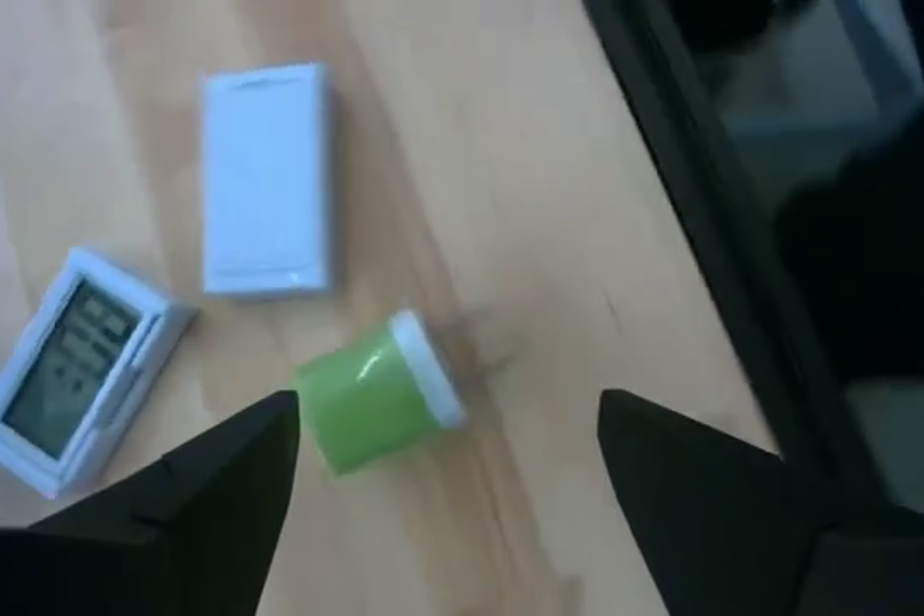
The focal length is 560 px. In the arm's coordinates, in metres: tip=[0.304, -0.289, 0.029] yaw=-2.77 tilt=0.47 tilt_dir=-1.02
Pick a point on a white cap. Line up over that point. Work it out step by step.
White cap: pixel (430, 370)
Spot straight below the gripper: (453, 405)
Gap right in the image ≈ -0.004 m
Gap up in the image ≈ 0.008 m
Image right, in the arm's axes = (cos(yaw), sin(yaw)) = (cos(-2.77), sin(-2.77)) = (-0.932, -0.363)
Image up, in the arm's axes = (-sin(yaw), cos(yaw)) = (0.363, -0.932)
Move = gap right × image right + gap up × image up = -0.004 × (-0.932, -0.363) + 0.008 × (0.363, -0.932) = (0.007, -0.006) m
Goal = tip + move = (0.304, -0.289) + (0.007, -0.006) = (0.311, -0.295) m
Distance to move = √(0.007² + (-0.006)²) = 0.009 m
Lined up already (within 0.02 m)? 0.009 < 0.02, so yes
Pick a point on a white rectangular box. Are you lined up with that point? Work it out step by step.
White rectangular box: pixel (264, 178)
Spot straight below the gripper: (453, 405)
Gap right in the image ≈ -0.047 m
Gap up in the image ≈ 0.057 m
Image right, in the arm's axes = (cos(yaw), sin(yaw)) = (cos(-2.77), sin(-2.77)) = (-0.932, -0.363)
Image up, in the arm's axes = (-sin(yaw), cos(yaw)) = (0.363, -0.932)
Move = gap right × image right + gap up × image up = -0.047 × (-0.932, -0.363) + 0.057 × (0.363, -0.932) = (0.064, -0.036) m
Goal = tip + move = (0.304, -0.289) + (0.064, -0.036) = (0.368, -0.325) m
Distance to move = √(0.064² + (-0.036)²) = 0.073 m
Lined up (within 0.02 m)? 0.073 ≥ 0.02, so no
